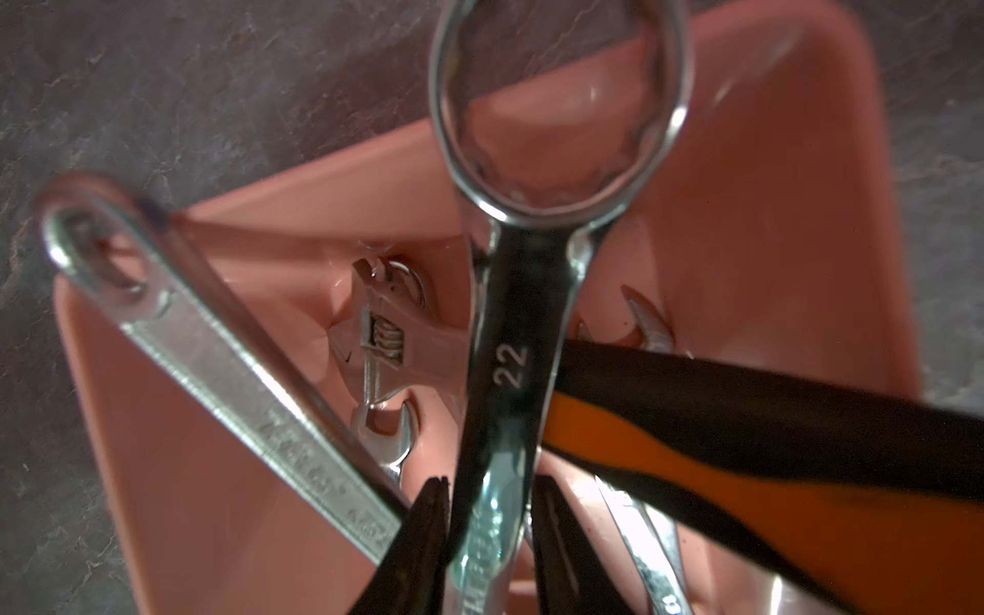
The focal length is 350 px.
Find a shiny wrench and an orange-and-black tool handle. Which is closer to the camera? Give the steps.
Shiny wrench: at (179, 312), depth ~ 6.7 cm
Orange-and-black tool handle: at (832, 481), depth ~ 4.1 cm
Comparison: 4.1 < 6.7
Answer: orange-and-black tool handle
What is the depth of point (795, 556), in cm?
4.5
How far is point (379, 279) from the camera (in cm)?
11.8
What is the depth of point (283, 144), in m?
0.16
